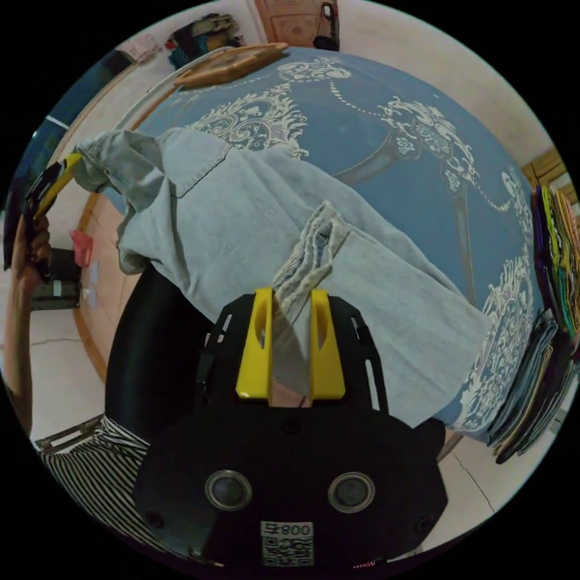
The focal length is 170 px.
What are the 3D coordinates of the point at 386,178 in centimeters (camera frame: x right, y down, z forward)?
(16.6, -20.1, 22.4)

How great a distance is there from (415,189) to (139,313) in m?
0.533

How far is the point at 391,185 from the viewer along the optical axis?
22.3 cm

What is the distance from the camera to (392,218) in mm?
225

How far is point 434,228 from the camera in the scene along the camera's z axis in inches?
8.36

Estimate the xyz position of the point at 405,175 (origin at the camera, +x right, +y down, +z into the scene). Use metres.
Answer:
(0.209, -0.216, 0.218)

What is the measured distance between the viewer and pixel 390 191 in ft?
0.733

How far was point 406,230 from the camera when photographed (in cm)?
22.2

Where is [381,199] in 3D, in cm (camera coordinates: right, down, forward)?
(14.8, -15.5, 22.7)

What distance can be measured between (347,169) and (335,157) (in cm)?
3.5

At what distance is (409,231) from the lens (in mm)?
220

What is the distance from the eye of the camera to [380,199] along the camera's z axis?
22.7 centimetres

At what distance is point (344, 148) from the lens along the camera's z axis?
0.765 feet

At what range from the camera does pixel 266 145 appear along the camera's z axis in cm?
25.5
